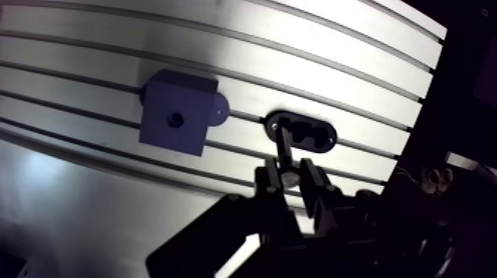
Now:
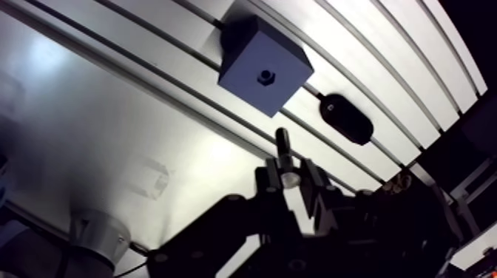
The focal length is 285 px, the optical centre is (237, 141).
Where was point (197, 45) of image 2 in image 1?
[127, 115]
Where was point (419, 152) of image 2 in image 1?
[408, 134]
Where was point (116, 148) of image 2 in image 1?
[105, 230]
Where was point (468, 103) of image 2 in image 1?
[435, 56]
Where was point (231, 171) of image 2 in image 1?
hidden
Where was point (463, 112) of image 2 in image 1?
[434, 67]
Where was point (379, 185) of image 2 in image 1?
[379, 186]
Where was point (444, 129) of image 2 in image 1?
[423, 96]
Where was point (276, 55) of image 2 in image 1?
[173, 95]
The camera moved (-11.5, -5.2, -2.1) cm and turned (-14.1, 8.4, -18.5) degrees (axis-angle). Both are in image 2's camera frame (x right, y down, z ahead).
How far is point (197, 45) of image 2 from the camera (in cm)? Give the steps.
Same point in image 1: (127, 115)
Lens distortion: too large to triangulate
Estimated depth ≈ 34.0 cm
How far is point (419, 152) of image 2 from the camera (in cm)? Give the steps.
Same point in image 1: (408, 134)
Lens distortion: too large to triangulate
Estimated depth ≈ 43.7 cm
